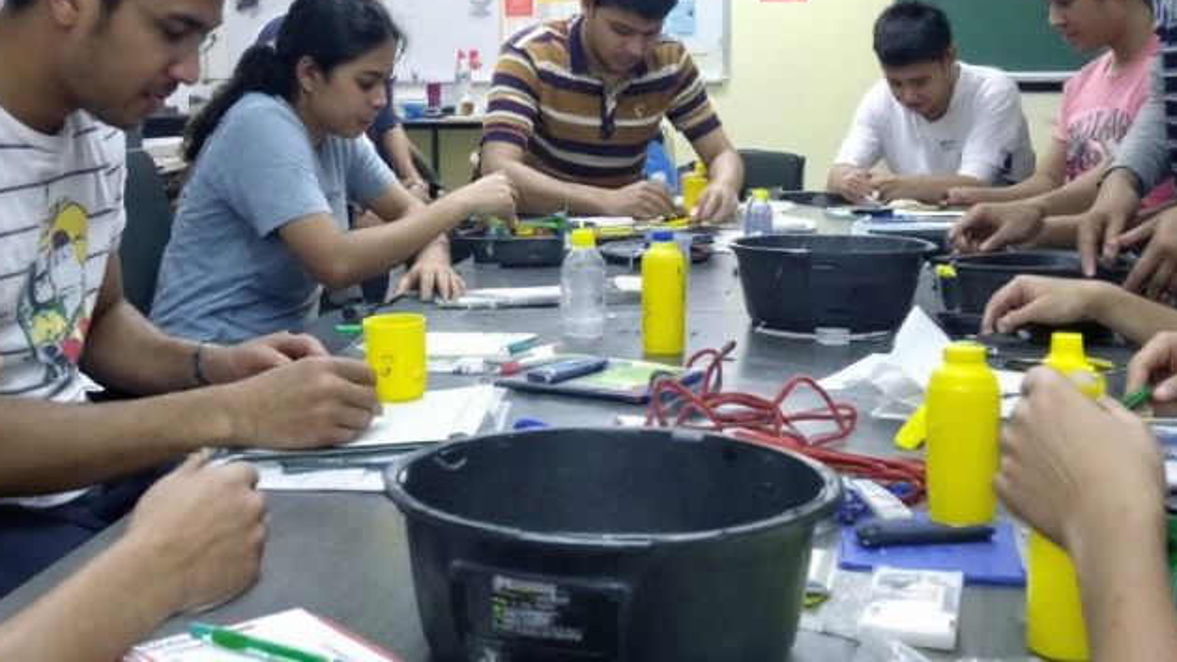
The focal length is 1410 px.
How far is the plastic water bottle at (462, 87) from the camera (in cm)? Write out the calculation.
Edge pixels: (464, 49), (462, 117)
Real size ~ 26.5 cm
Size in pixels = sqrt((464 - 462)**2 + (117 - 49)**2) = 68 px
Depth = focal length * real size / size in pixels = 1410 * 26.5 / 68 = 549.5 cm
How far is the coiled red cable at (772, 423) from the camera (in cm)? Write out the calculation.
Edge pixels: (650, 380), (924, 465)
Real size ~ 27.8 cm
Size in pixels = sqrt((924 - 650)**2 + (465 - 380)**2) = 287 px
Depth = focal length * real size / size in pixels = 1410 * 27.8 / 287 = 136.6 cm
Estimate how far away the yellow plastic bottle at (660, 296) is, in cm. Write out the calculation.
Edge pixels: (664, 232), (664, 361)
Real size ~ 16.3 cm
Size in pixels = 361 - 232 = 129 px
Depth = focal length * real size / size in pixels = 1410 * 16.3 / 129 = 178.2 cm
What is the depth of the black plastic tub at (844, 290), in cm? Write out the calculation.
Edge pixels: (730, 248), (932, 248)
Real size ~ 26.1 cm
Size in pixels = 932 - 730 = 202 px
Depth = focal length * real size / size in pixels = 1410 * 26.1 / 202 = 182.2 cm
